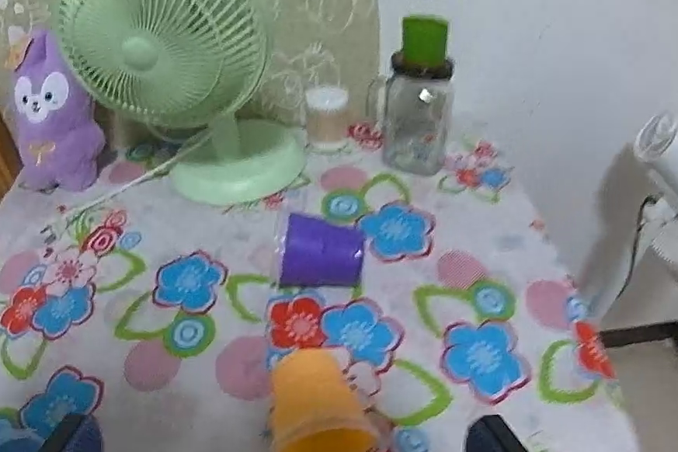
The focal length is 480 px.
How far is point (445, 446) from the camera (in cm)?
33.7
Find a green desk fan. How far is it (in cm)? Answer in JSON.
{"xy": [162, 13], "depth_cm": 33.6}
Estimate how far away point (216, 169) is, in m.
0.566
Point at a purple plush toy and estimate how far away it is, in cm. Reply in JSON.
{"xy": [59, 140], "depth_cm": 55.6}
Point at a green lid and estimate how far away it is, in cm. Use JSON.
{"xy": [425, 34], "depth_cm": 43.9}
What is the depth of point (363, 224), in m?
0.508
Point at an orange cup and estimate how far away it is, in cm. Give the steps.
Position in the image: (305, 406)
Opposite edges: (272, 438), (353, 391)
Span in pixels = √((353 − 272)² + (438 − 391)²) = 94 px
Real span ≈ 6.1 cm
Distance from the camera = focal length × real span / span in pixels = 480 × 6.1 / 94 = 31.1 cm
